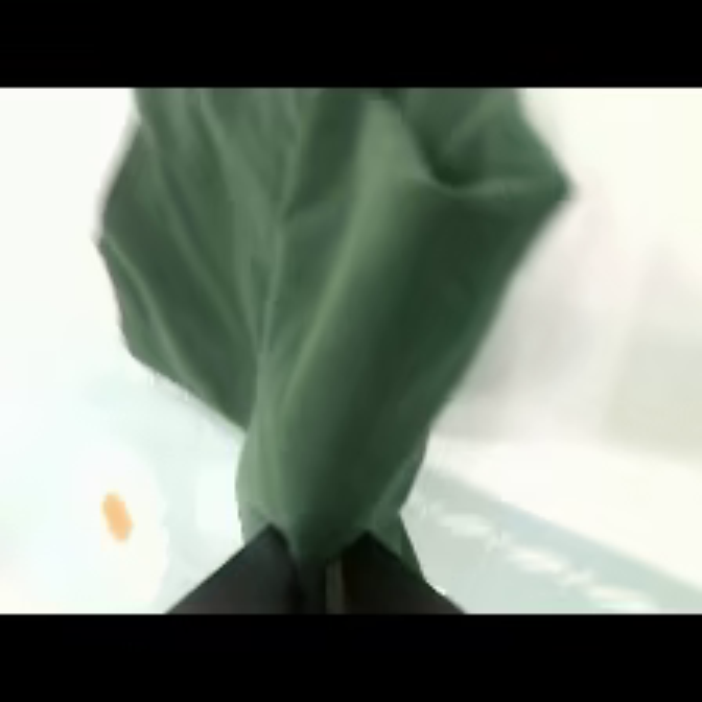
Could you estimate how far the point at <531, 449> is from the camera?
about 11.3 inches

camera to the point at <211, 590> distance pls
about 5.5 inches

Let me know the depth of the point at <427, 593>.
about 5.5 inches

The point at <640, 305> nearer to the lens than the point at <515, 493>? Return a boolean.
true

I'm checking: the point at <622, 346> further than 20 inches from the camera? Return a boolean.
false

